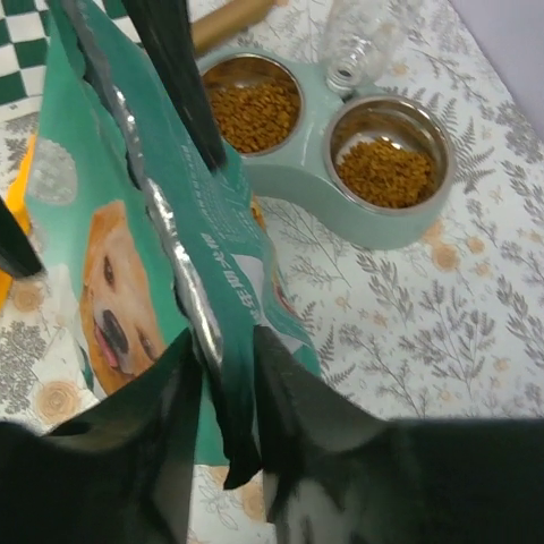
Does the round bowl at [244, 68] lie left or right of the jaws?
(a) right
(b) left
(a)
Euclidean distance, fingertips → the pet food at [383, 172]?
(a) 217 mm
(b) 785 mm
(c) 114 mm
(d) 413 mm
(d)
is it lined up with the dog-print bag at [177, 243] within 20 mm or not
(a) No
(b) Yes
(a)
How far should the end effector advance along its axis to be level with the round bowl at [244, 68]?
(a) 205 mm
(b) 415 mm
(c) 841 mm
(d) 101 mm
(b)
